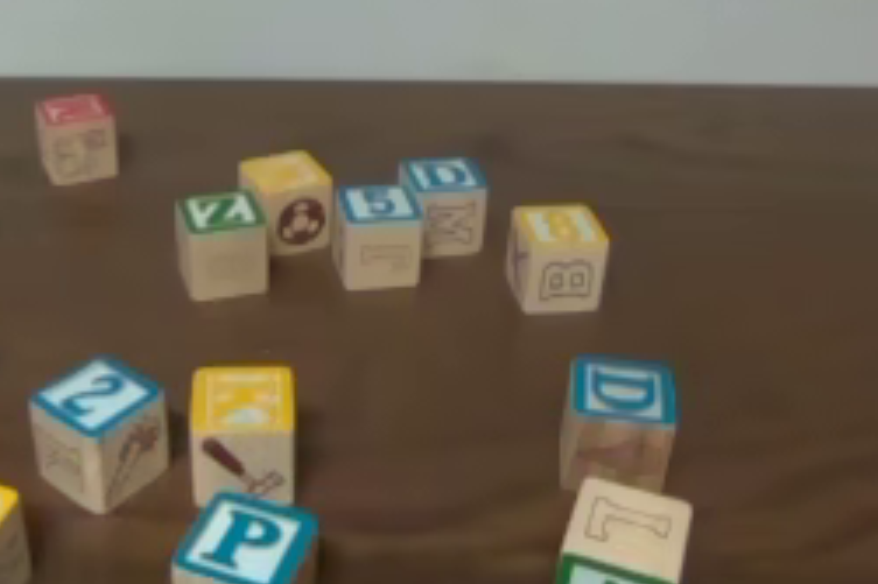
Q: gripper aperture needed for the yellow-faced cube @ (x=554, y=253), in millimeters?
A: 37 mm.
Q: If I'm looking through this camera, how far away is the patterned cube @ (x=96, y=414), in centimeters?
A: 33.3 cm.
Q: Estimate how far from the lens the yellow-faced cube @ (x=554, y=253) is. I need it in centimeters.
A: 42.7 cm.
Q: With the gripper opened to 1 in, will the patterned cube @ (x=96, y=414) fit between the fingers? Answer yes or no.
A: No.
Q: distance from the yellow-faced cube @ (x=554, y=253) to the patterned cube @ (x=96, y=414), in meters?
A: 0.186 m.
